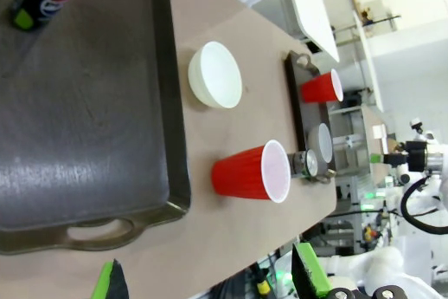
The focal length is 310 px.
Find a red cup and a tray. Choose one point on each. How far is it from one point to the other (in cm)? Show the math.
Red cup: pixel (257, 172), depth ≈ 45.1 cm
Tray: pixel (78, 133), depth ≈ 33.8 cm
Difference in the image plane ≈ 23.0 cm
Depth difference = 45.1 − 33.8 = 11.3 cm
Total distance = √(difference in the image plane² + depth difference²) = √(23.0² + 11.3²) = 25.6 cm
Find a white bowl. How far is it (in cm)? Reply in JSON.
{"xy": [214, 74], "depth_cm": 49.0}
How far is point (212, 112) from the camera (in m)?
0.549
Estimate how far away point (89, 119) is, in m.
0.352
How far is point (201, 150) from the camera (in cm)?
50.9
